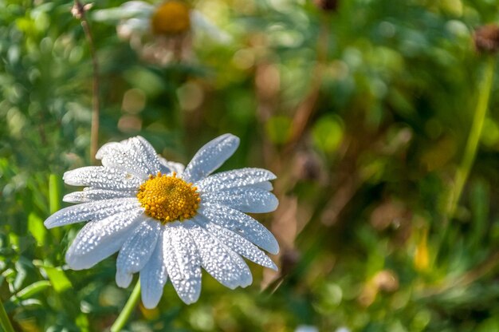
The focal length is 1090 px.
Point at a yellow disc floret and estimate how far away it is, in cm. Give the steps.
Location: (168, 198)
Edge pixels: (139, 191), (198, 205)
Size in pixels = √((198 − 139)² + (205 − 191)²) = 61 px
Physical size ≈ 1.2 cm
Distance = focal length × physical size / size in pixels = 1090 × 1.2 / 61 = 21.4 cm
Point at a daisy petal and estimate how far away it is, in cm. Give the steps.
Location: (91, 211)
Edge pixels: (44, 222), (138, 201)
Size in pixels = √((138 − 44)² + (222 − 201)²) = 96 px
Physical size ≈ 1.8 cm
Distance = focal length × physical size / size in pixels = 1090 × 1.8 / 96 = 20.4 cm
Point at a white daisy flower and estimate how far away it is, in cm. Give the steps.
Location: (169, 217)
Edge pixels: (51, 215), (271, 233)
Size in pixels = √((271 − 51)² + (233 − 215)²) = 221 px
Physical size ≈ 4.2 cm
Distance = focal length × physical size / size in pixels = 1090 × 4.2 / 221 = 20.7 cm
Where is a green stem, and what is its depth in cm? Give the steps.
Location: (473, 136)
Edge pixels: (450, 218), (493, 58)
Size in pixels = √((493 − 450)² + (218 − 58)²) = 166 px
Physical size ≈ 4.4 cm
Distance = focal length × physical size / size in pixels = 1090 × 4.4 / 166 = 28.9 cm
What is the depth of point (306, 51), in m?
0.326
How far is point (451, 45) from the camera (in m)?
0.328
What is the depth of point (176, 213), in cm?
20.5
